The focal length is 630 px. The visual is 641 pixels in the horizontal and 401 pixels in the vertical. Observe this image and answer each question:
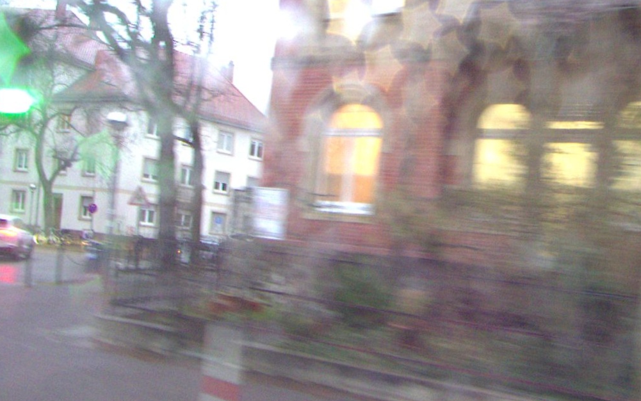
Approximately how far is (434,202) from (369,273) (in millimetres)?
1924

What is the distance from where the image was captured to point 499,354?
6620 mm

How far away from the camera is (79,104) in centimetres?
4931

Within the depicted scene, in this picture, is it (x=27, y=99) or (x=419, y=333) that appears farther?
(x=419, y=333)

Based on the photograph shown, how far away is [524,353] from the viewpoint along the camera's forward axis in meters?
6.62

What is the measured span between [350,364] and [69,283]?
12.2m

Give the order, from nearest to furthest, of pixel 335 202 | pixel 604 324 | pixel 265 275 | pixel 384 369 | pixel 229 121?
1. pixel 604 324
2. pixel 384 369
3. pixel 265 275
4. pixel 335 202
5. pixel 229 121

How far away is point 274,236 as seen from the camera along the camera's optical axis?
11.7 metres

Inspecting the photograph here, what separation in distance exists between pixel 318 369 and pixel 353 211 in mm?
7279

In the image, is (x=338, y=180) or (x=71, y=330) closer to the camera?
(x=71, y=330)

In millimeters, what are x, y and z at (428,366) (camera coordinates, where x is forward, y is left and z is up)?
(6156, -1081, -1602)

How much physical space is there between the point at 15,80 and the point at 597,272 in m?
5.10

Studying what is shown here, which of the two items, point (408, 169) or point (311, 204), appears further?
point (311, 204)

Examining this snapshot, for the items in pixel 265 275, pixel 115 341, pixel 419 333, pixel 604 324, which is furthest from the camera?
pixel 265 275

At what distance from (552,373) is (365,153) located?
8.52 meters

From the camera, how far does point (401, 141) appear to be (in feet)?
41.3

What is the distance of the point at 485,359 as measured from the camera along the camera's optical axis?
243 inches

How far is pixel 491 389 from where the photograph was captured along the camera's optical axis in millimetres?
5384

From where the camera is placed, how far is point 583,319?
5.11 meters

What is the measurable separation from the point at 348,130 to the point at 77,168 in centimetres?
3951

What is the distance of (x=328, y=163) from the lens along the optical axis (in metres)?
14.2

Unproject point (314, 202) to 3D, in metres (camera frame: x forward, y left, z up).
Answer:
(11.45, 0.10, -0.05)

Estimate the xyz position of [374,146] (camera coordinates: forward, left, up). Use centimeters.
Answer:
(1360, -116, 109)
